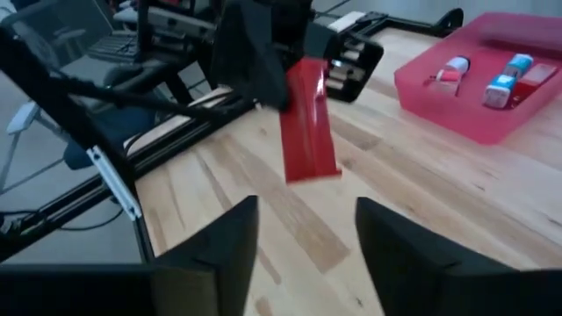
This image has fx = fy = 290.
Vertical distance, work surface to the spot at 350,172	0.000 meters.
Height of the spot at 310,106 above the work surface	0.262 meters.
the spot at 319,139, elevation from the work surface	0.251 meters.
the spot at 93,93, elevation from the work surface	0.191 meters.
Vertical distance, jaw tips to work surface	0.256 meters.
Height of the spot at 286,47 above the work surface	0.256 meters.
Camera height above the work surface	0.346 meters.
